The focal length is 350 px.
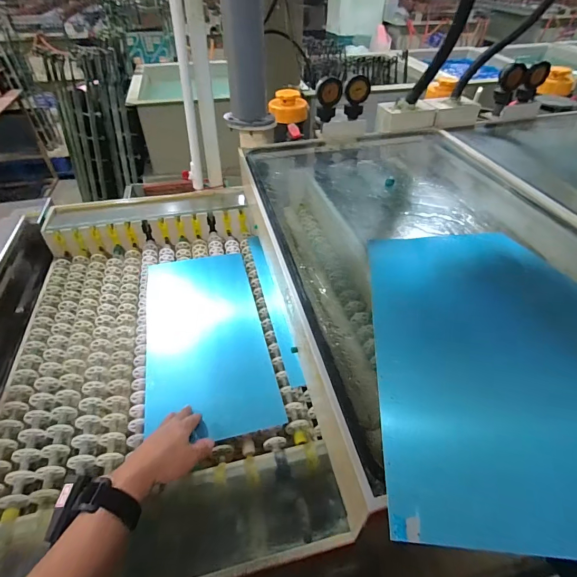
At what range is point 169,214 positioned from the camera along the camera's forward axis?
40.40 inches

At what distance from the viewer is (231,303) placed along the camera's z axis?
853 mm

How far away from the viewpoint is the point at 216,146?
1074 mm

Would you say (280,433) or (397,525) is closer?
(397,525)

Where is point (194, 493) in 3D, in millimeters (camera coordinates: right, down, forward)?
(-132, 289, 494)

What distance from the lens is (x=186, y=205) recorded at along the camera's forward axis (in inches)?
41.85

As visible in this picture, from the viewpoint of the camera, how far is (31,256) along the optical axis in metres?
1.015

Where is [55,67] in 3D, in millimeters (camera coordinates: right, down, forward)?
(-1337, -1267, 2014)

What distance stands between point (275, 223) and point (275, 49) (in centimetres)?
168.5

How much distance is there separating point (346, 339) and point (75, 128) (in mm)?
2388

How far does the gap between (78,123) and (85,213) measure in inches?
63.45

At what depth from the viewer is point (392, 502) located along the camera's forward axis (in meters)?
0.298

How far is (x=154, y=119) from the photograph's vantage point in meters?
2.329

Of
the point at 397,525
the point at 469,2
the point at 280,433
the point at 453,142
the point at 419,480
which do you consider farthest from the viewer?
the point at 453,142

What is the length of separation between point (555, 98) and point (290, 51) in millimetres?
1302

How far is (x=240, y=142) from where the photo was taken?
1.141 m

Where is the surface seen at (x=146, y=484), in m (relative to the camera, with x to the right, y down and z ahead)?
(-0.173, 0.240, 0.430)

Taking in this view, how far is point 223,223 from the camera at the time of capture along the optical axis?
3.517 ft

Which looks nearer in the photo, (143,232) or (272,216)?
(272,216)

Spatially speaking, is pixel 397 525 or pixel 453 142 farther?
pixel 453 142

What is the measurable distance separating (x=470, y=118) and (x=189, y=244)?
0.997 m

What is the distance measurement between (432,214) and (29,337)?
0.958m

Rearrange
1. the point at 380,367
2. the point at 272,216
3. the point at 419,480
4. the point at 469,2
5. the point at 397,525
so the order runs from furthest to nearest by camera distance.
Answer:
the point at 469,2 → the point at 272,216 → the point at 380,367 → the point at 419,480 → the point at 397,525
